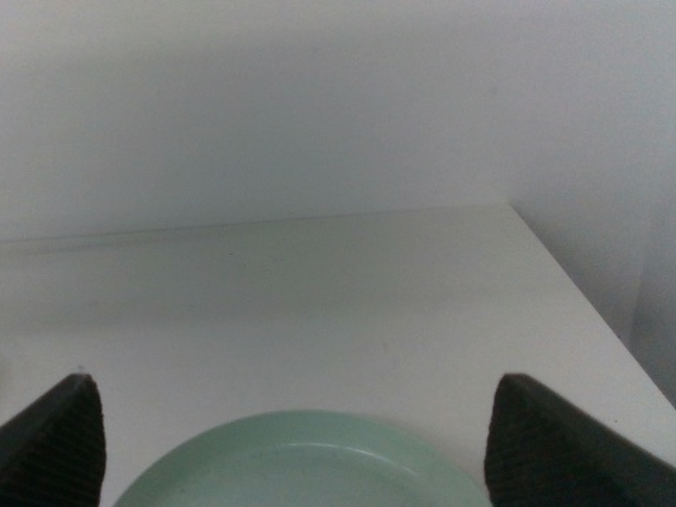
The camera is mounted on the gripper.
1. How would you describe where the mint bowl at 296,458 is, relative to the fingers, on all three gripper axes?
right by 14 mm, down by 154 mm, forward by 191 mm
